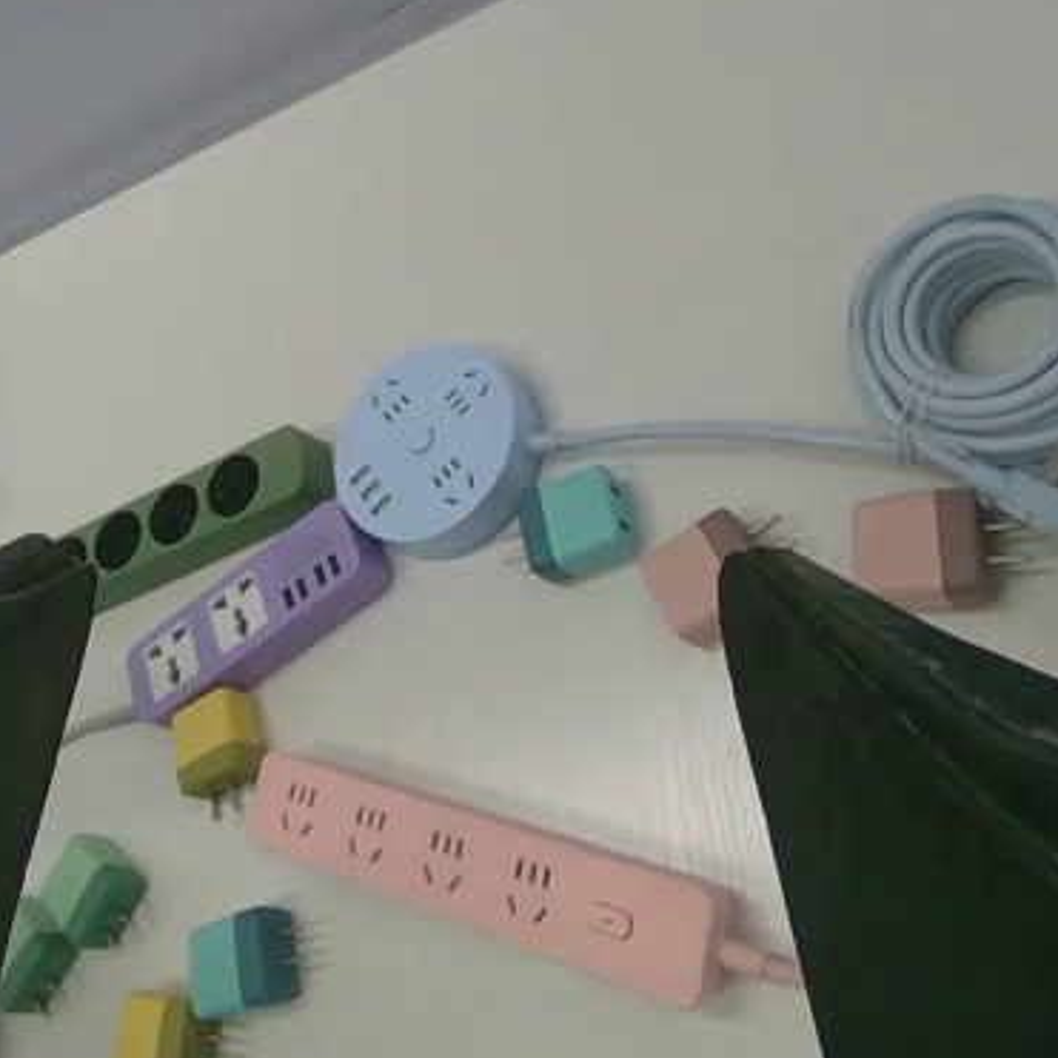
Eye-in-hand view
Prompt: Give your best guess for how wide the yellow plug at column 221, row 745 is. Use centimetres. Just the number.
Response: 4.8

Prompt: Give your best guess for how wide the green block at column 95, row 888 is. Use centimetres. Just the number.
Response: 4.7

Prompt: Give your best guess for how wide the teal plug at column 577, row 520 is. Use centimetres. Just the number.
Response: 4.9

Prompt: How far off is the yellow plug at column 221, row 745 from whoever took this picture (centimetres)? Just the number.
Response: 56.4

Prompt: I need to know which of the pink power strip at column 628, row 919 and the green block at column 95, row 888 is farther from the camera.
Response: green block

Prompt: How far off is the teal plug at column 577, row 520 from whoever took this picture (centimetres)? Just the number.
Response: 50.2

